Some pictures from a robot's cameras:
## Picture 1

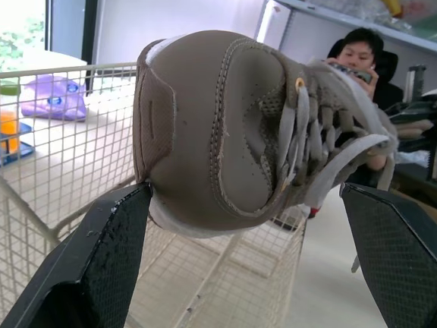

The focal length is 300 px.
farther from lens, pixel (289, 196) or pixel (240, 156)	pixel (289, 196)
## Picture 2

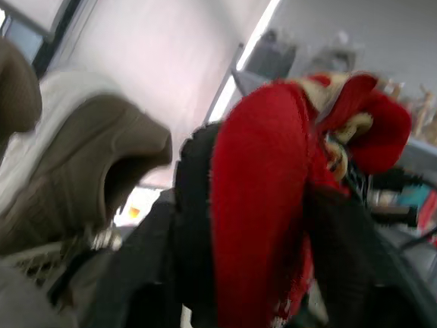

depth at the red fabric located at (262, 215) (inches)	2.8
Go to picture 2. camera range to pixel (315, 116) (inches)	4.2
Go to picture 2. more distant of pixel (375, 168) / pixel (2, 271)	pixel (375, 168)
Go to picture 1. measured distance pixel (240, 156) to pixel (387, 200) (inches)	1.8
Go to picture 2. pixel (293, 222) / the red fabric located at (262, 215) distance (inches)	0.6
